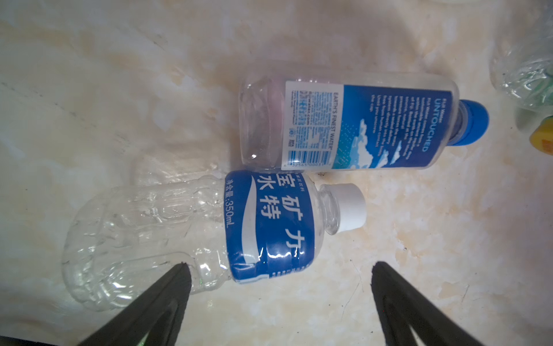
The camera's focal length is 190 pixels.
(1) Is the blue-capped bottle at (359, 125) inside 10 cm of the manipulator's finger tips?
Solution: yep
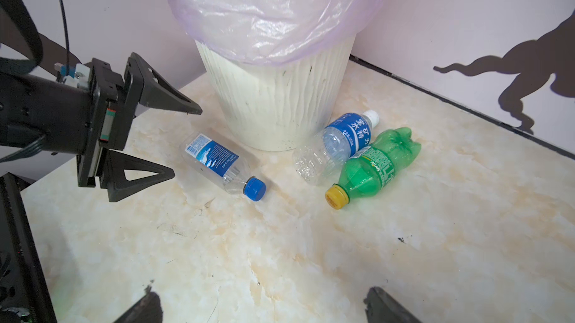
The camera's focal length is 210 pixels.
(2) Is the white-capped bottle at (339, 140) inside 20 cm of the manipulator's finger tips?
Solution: nope
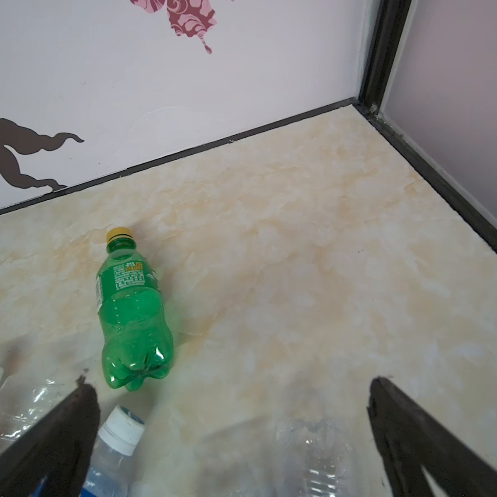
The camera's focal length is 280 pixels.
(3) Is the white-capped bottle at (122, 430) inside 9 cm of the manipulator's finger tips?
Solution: nope
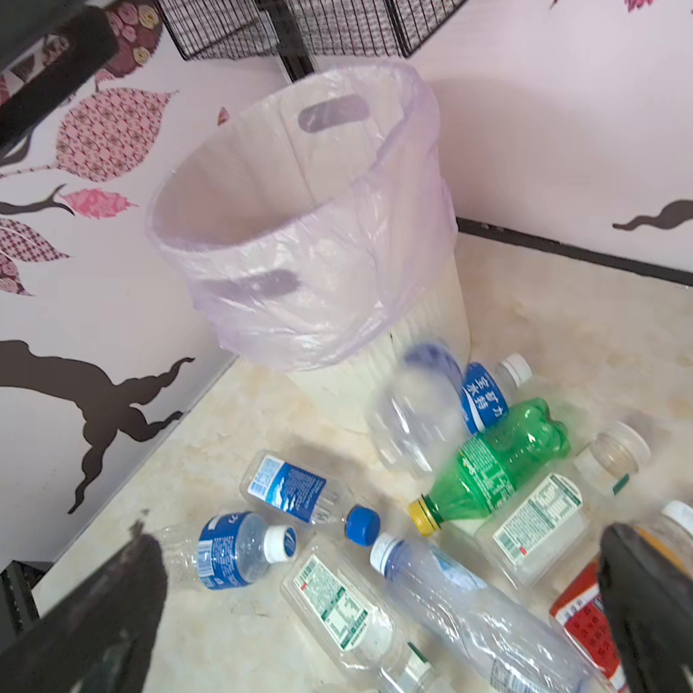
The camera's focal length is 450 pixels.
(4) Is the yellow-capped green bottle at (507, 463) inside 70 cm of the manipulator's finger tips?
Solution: yep
